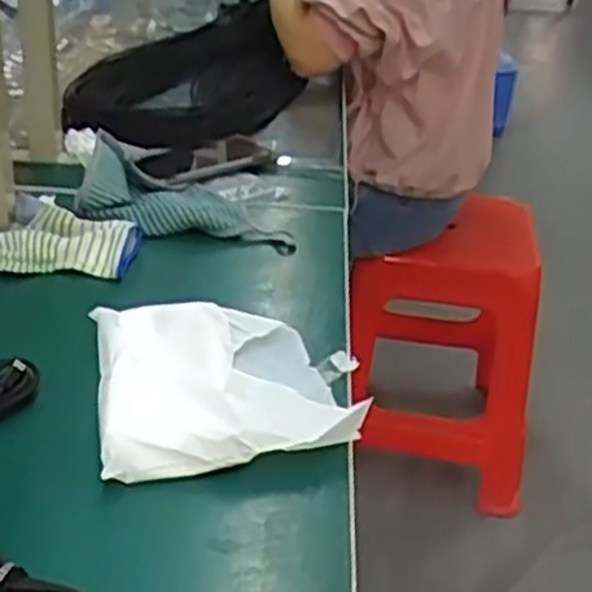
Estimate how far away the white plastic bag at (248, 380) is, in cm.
61.4
